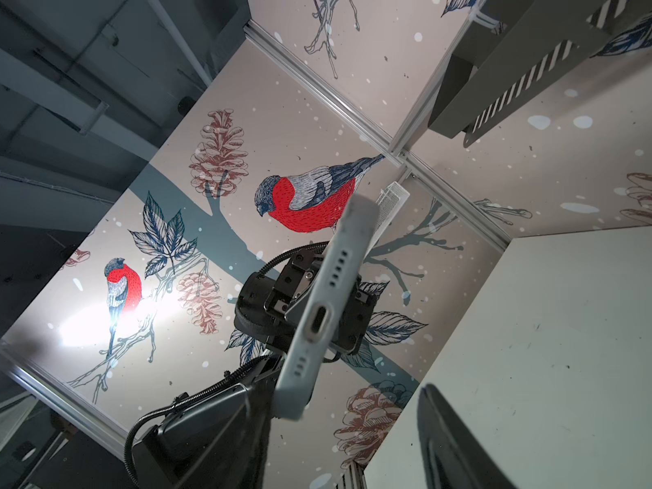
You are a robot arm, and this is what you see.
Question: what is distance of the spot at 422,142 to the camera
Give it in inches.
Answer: 27.8

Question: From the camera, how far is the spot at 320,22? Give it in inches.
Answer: 24.2

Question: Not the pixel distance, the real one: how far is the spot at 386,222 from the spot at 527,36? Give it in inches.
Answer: 20.2

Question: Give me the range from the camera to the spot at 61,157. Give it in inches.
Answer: 104.9

